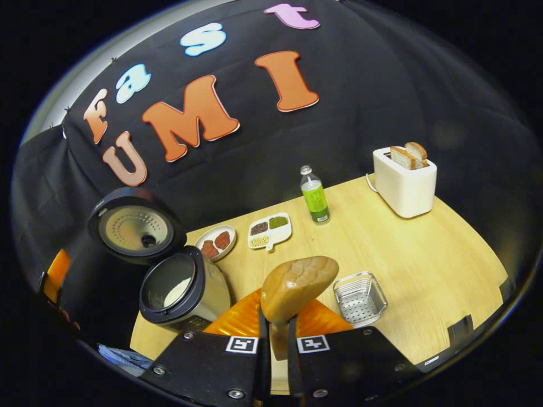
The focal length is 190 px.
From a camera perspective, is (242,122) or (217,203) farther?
(217,203)

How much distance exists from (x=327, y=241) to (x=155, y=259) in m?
0.49

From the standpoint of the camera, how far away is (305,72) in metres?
0.48

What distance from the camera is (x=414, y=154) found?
34.8cm

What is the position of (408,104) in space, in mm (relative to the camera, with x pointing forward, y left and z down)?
(499, -598, -500)

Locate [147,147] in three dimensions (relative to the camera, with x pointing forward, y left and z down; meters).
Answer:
(0.627, 0.548, -0.283)

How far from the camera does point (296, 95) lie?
54.6 cm

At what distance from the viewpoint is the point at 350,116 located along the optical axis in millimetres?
580

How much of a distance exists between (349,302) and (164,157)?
33.56 inches

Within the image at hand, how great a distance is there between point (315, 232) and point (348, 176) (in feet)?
1.19

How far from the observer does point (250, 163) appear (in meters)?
0.70

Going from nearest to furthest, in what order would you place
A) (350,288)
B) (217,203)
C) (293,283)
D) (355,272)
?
(293,283) < (350,288) < (355,272) < (217,203)

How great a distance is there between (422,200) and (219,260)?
2.206ft

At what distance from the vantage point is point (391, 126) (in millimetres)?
577

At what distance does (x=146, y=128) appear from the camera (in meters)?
0.57

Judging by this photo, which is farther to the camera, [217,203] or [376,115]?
[217,203]

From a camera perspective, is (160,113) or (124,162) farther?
(124,162)

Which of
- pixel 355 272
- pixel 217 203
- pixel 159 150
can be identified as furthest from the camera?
pixel 217 203

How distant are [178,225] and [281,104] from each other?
0.56 m

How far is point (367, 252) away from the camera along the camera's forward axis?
0.38m

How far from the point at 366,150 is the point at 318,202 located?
394 mm

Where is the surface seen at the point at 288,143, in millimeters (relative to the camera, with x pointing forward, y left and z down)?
(654, -63, -261)

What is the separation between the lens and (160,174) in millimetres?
707
